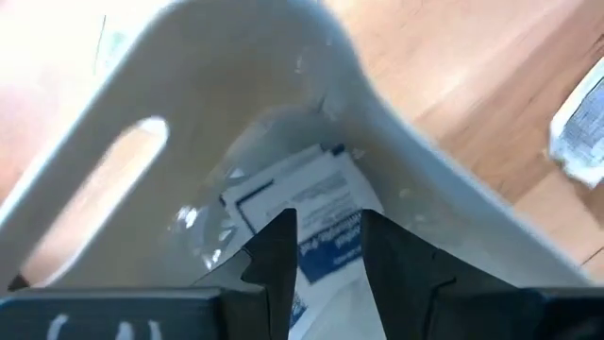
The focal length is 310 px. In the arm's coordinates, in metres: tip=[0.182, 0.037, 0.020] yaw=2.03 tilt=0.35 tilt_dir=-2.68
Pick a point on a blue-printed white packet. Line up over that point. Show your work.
Blue-printed white packet: at (326, 189)
Going straight down, the gripper lands at: (328, 216)
Gap right in the image ≈ -0.001 m
Gap up in the image ≈ 0.012 m
Image right, in the arm's axes = (cos(yaw), sin(yaw)) = (cos(2.03), sin(2.03)) = (-0.443, 0.896)
Image up, in the arm's axes = (-sin(yaw), cos(yaw)) = (-0.896, -0.443)
Move = gap right * image right + gap up * image up = -0.001 * (-0.443, 0.896) + 0.012 * (-0.896, -0.443) = (-0.010, -0.006) m
Goal = tip + move = (0.182, 0.037) + (-0.010, -0.006) = (0.172, 0.031) m
Length of the move = sqrt((-0.010)^2 + (-0.006)^2) = 0.012 m
Lined up already (within 0.02 m)? 0.012 < 0.02, so yes
